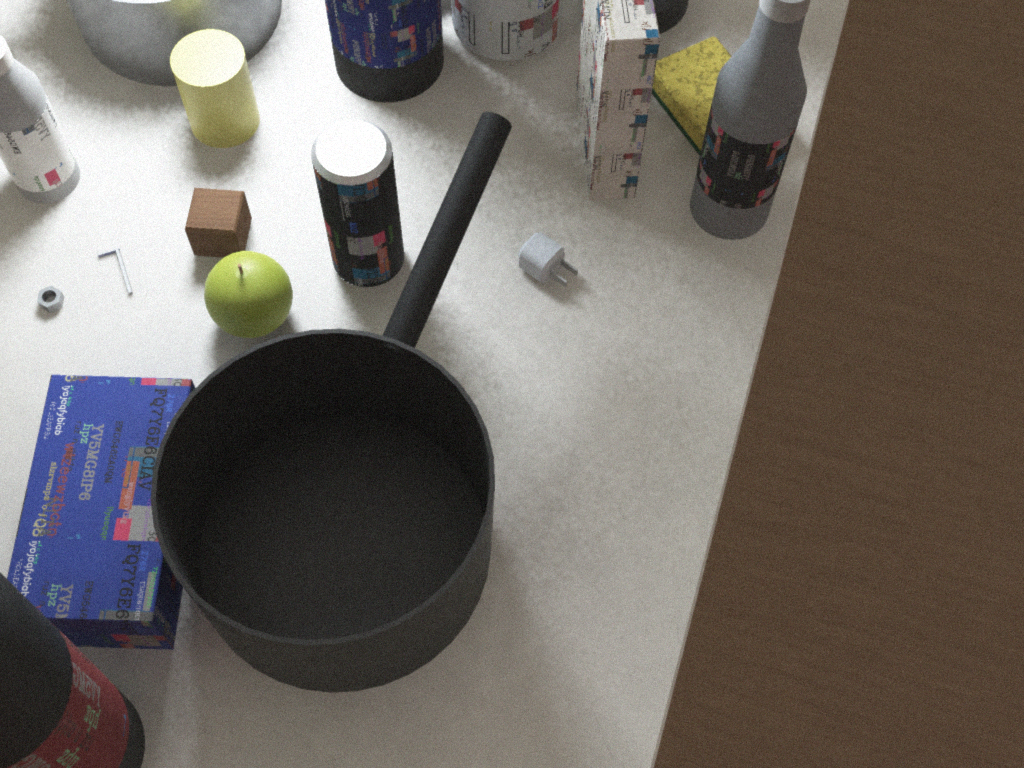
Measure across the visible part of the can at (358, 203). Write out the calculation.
Actual size ≈ 5.1 cm
Edge pixels: (322, 209), (397, 197)
Size in the image = √((397 - 322)² + (209 - 197)²) = 76 px
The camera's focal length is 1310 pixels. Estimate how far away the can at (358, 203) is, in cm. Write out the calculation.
Distance from the camera = focal length · actual size / size in the image = 1310 · 5.1 / 76 = 87.9 cm
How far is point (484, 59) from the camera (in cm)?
106.1
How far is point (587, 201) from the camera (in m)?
0.997
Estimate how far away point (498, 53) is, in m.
1.046
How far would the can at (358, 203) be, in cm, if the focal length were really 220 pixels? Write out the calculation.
Distance from the camera = focal length · actual size / size in the image = 220 · 5.1 / 76 = 14.8 cm
